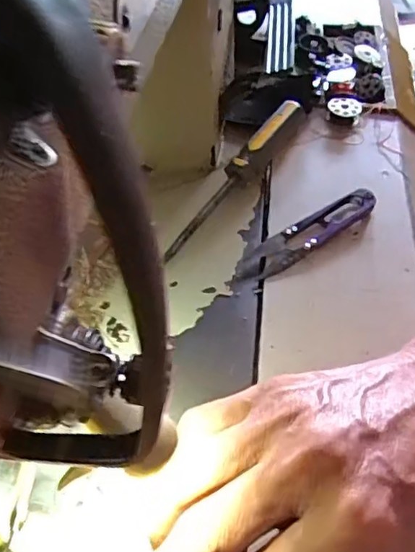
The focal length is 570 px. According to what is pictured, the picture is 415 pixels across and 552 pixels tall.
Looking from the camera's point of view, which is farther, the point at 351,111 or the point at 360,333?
the point at 351,111

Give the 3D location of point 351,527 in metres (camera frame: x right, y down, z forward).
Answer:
(0.045, 0.079, 0.180)

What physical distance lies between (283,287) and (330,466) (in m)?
0.145

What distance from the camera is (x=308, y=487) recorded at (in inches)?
7.42

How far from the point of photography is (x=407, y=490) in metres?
0.189

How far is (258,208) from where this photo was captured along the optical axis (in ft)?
1.208

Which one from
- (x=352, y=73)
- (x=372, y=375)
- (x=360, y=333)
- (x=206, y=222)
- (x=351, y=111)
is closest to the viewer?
(x=372, y=375)

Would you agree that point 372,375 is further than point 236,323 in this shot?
No

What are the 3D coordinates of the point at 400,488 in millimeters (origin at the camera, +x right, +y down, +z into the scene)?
(64, 70, 189)

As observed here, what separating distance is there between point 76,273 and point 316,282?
0.455ft

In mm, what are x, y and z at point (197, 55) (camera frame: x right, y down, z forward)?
(-6, -132, 330)

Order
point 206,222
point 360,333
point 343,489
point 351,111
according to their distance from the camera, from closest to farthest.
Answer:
point 343,489 < point 360,333 < point 206,222 < point 351,111

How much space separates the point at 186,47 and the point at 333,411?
0.740 feet

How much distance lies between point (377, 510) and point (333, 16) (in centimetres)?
284.7

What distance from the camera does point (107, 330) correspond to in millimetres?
306

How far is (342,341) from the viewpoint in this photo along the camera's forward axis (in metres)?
0.300

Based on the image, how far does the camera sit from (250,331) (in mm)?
307

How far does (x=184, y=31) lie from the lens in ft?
1.032

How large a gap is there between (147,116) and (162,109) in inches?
0.43

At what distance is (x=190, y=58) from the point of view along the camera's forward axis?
33.2cm

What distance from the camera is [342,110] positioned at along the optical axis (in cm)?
42.8

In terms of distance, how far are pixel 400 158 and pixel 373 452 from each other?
0.269 metres

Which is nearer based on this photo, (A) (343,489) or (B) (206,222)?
(A) (343,489)
